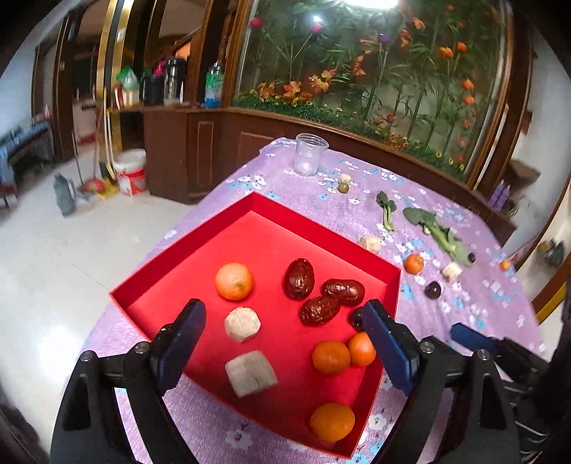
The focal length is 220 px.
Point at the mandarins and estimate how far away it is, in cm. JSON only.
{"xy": [331, 357], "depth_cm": 16.2}
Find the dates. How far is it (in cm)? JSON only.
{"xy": [299, 278], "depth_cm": 21.9}
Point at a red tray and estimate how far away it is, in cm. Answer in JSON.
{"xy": [211, 228], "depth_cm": 25.2}
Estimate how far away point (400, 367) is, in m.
0.065
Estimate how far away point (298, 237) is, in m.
0.304
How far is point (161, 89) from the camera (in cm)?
107.3
